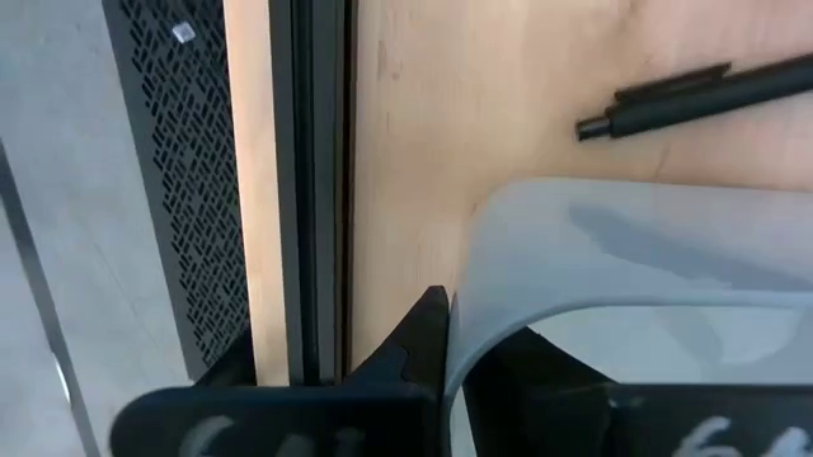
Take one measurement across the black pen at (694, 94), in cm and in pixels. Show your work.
Physical size: about 1.2 cm
Opposite edges: (689, 73), (700, 117)
Size in the image = sqrt((700 - 689)^2 + (117 - 73)^2) = 45 px
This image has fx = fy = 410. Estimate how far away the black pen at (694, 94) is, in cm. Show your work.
Distance = focal length * physical size / size in the image = 410 * 1.2 / 45 = 10.9 cm
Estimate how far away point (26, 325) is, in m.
1.521
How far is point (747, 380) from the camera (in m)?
0.139
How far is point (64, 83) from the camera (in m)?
1.113
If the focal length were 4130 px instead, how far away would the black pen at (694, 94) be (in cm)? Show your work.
Distance = focal length * physical size / size in the image = 4130 * 1.2 / 45 = 110.1 cm
